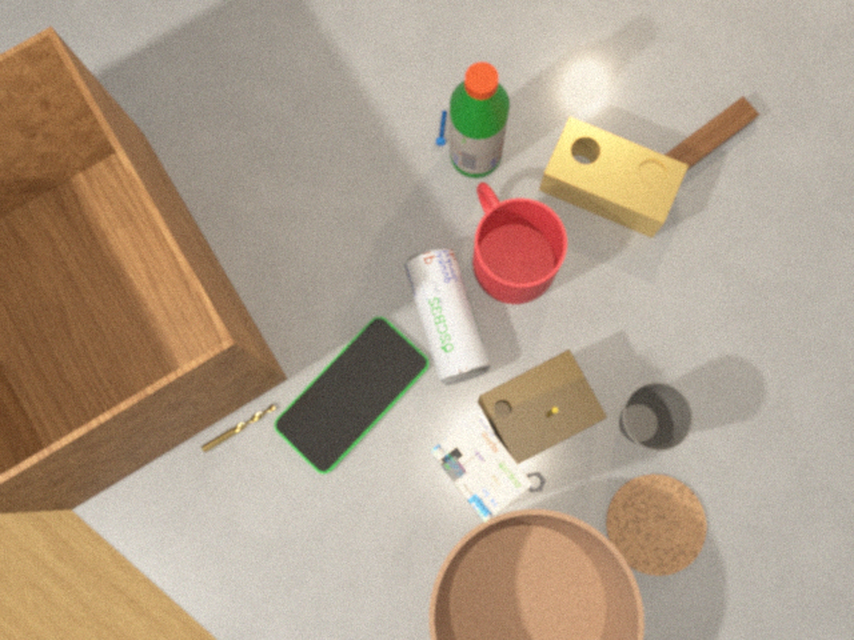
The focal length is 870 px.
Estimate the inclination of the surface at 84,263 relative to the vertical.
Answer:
Around 90°
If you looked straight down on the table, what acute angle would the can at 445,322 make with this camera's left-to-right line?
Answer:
Around 73°
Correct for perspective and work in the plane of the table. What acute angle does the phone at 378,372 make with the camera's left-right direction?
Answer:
Around 47°
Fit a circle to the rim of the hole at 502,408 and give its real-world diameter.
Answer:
Around 0.017m
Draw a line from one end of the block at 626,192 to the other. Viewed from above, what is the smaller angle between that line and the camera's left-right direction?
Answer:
Around 25°
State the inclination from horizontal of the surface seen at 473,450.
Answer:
Around 0°
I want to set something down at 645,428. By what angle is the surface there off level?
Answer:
Around 0°
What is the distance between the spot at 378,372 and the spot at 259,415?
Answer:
Around 0.129m
